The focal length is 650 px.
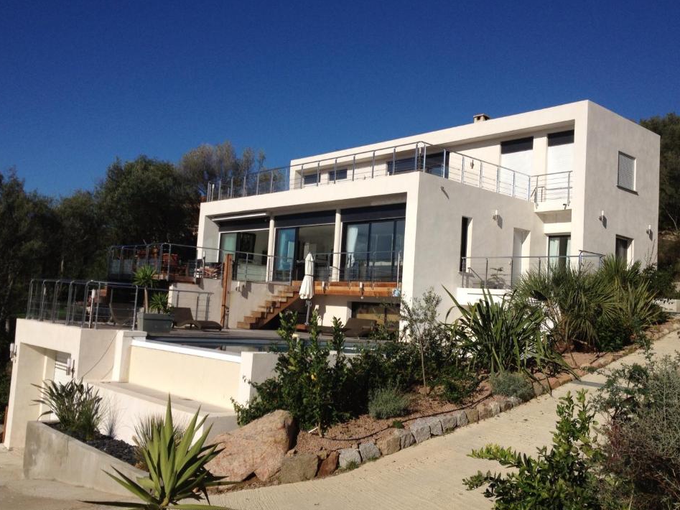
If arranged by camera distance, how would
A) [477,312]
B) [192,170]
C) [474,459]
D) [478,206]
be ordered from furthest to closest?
[192,170] → [478,206] → [477,312] → [474,459]

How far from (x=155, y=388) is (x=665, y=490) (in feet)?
34.4

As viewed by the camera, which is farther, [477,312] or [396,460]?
[477,312]

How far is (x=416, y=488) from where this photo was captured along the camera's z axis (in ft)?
24.6

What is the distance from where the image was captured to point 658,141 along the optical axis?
23.7 m

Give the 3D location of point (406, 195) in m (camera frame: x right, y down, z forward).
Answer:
(1.96, -1.76, 19.25)

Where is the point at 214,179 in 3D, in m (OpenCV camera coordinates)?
(-8.27, -4.94, 42.50)

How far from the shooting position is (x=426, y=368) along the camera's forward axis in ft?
37.7

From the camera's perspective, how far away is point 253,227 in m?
26.0

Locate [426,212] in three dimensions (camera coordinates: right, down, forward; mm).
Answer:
(2428, -1176, 18104)

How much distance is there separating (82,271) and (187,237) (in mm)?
6739

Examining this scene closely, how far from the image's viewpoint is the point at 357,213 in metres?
21.3

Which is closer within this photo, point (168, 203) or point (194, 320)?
point (194, 320)

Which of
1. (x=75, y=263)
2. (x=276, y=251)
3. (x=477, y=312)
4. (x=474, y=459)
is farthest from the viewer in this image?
(x=75, y=263)

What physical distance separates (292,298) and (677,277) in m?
16.2

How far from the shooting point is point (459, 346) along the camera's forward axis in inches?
461

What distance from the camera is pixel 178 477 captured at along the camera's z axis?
570 centimetres

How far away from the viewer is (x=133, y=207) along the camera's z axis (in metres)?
37.7

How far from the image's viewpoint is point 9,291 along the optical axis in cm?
2895

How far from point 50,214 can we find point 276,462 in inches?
1120

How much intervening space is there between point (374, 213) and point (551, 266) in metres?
7.25

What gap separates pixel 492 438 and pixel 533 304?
4794mm

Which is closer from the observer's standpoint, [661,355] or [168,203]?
[661,355]
